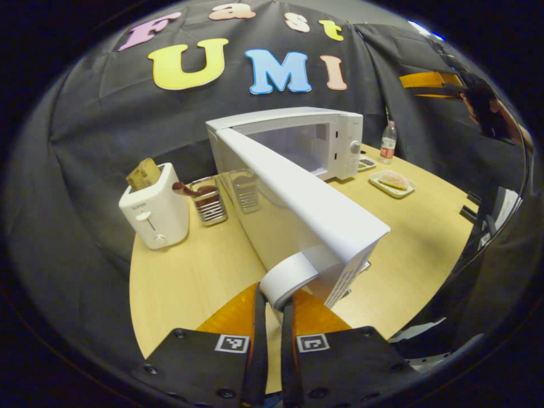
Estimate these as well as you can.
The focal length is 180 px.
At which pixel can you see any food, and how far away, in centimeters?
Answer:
[394, 179], 55 centimetres
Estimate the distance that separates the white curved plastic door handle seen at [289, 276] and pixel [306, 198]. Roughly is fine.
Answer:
Approximately 6 centimetres
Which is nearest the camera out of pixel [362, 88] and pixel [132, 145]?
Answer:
Pixel [132, 145]
